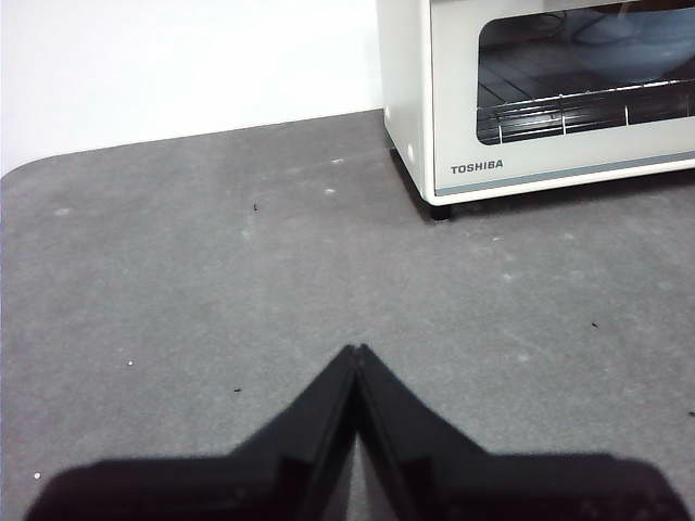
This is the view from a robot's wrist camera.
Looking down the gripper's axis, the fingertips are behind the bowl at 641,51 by 28 centimetres.
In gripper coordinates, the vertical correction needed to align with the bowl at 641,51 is 9 centimetres up.
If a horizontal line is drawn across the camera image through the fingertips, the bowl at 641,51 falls above it.
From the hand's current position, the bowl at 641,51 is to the right.
